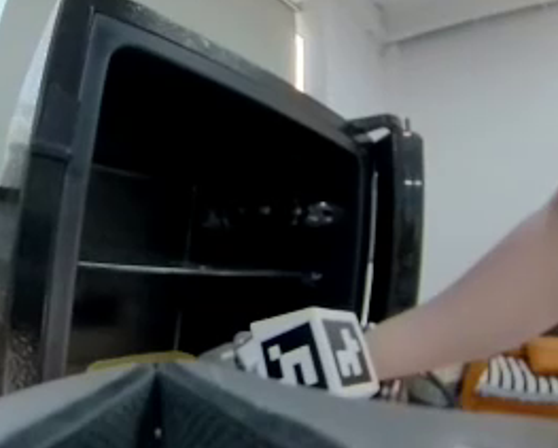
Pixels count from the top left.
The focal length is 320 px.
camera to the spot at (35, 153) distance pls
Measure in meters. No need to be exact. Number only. 0.12
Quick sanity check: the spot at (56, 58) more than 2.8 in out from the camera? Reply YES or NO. YES
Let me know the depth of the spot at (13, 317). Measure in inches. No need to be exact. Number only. 4
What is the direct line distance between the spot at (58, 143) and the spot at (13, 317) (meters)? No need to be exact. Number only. 0.09
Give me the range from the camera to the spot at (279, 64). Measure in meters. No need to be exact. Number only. 1.89
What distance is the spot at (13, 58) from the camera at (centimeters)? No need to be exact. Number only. 76
